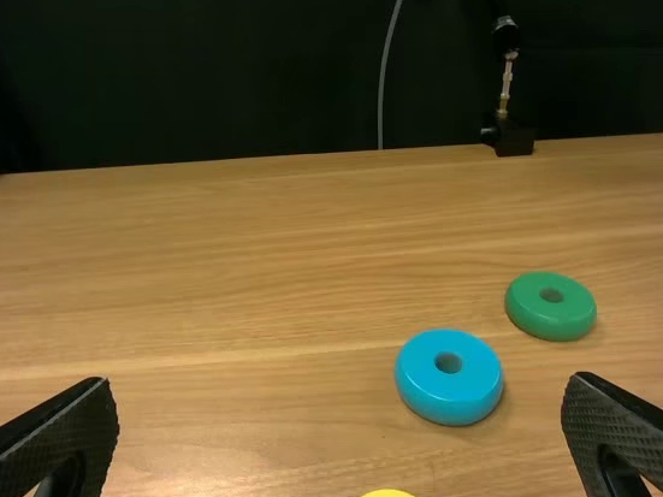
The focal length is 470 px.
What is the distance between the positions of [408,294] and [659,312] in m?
0.176

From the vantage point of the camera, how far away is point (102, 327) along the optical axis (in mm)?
338

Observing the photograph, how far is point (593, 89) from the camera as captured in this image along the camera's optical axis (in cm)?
69.9

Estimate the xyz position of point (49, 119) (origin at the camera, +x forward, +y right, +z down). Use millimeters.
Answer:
(649, -395, -181)

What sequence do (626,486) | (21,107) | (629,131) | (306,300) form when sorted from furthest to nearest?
(629,131)
(21,107)
(306,300)
(626,486)

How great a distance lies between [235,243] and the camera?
428mm

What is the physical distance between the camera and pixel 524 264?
38.6 cm

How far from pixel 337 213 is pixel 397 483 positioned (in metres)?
0.282

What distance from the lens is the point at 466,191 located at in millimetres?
500

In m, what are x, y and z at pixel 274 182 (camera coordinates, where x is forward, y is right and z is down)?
(0.537, -0.065, -0.076)

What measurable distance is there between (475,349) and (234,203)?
305mm

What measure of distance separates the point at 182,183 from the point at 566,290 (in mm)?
413

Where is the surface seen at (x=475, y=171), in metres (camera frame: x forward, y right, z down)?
(0.544, 0.168, -0.090)

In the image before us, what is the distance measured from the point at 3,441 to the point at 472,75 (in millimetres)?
703

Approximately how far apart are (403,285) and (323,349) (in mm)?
90

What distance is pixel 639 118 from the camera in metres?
0.726

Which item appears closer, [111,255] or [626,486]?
[626,486]

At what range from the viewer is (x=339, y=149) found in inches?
27.85

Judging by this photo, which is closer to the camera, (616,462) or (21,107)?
(616,462)

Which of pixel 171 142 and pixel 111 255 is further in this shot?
pixel 171 142

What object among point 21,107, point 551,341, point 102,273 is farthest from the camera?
point 21,107

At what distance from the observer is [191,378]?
29.6 cm

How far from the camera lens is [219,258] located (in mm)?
409
